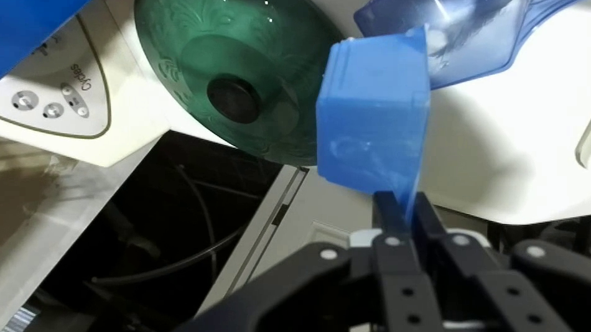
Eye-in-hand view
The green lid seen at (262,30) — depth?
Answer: 36.1 cm
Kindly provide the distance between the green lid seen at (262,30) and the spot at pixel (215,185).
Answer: 199.8 cm
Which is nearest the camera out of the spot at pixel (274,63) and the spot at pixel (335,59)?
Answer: the spot at pixel (335,59)
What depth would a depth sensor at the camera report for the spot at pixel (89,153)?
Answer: 51.6 cm
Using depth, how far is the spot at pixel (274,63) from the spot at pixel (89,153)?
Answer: 25.9 cm
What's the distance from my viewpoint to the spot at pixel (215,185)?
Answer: 231.4 cm
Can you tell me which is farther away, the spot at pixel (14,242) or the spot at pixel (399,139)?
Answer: the spot at pixel (14,242)
